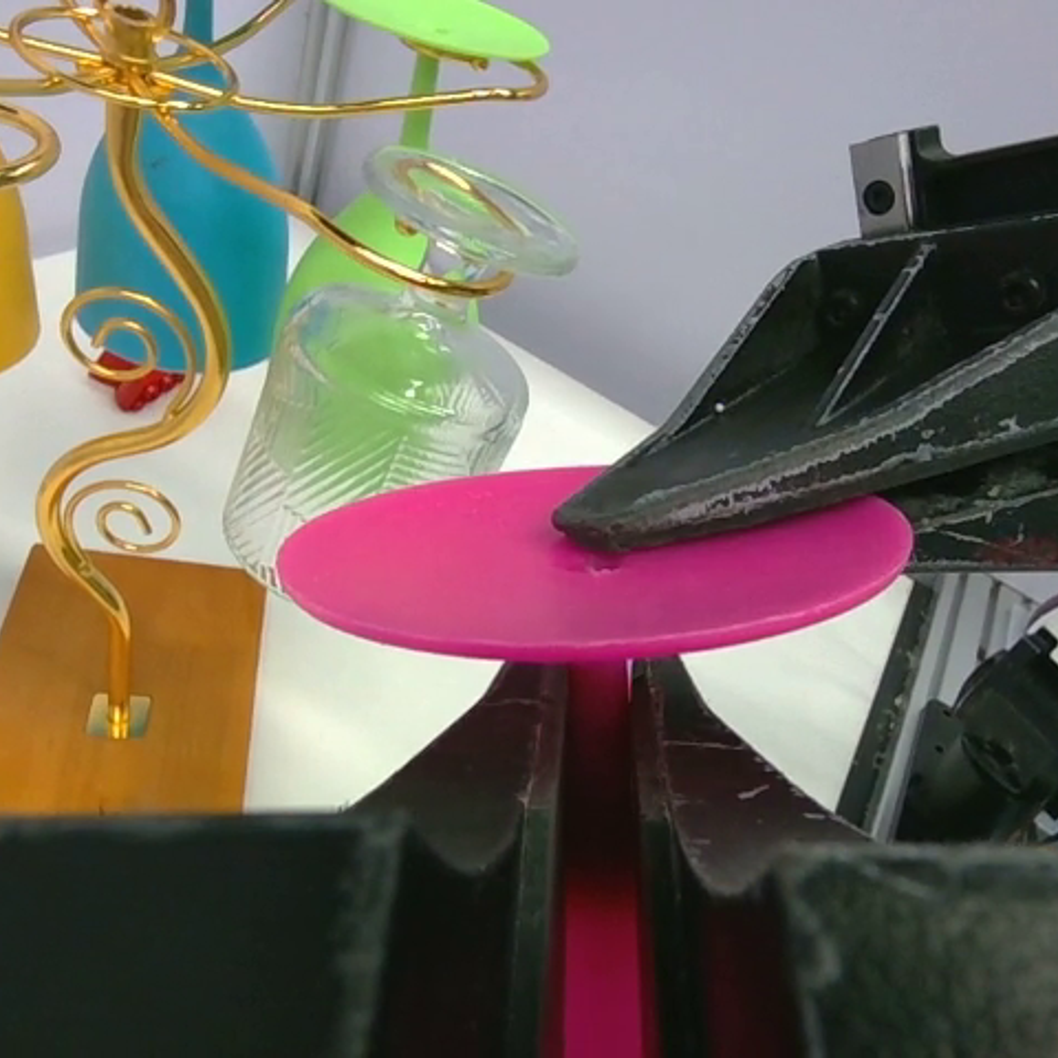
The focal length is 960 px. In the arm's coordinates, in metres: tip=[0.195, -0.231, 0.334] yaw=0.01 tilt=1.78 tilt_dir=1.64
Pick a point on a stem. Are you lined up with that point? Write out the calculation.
Stem: at (424, 78)
Going straight down, the gripper lands: below the image
Offset right in the image ≈ -0.066 m
Offset up in the image ≈ 0.232 m
Image right, in the arm's axes = (cos(yaw), sin(yaw)) = (cos(0.01), sin(0.01)) = (1.000, 0.010)
Image up, in the arm's axes = (-sin(yaw), cos(yaw)) = (-0.010, 1.000)
Move = offset right * image right + offset up * image up = -0.066 * (1.000, 0.010) + 0.232 * (-0.010, 1.000) = (-0.068, 0.231) m
Goal = tip + move = (0.195, -0.231) + (-0.068, 0.231) = (0.127, 0.000) m
Length of the move = sqrt((-0.068)^2 + 0.231^2) = 0.241 m
Lined up (within 0.02 m)? 0.241 >= 0.02, so no
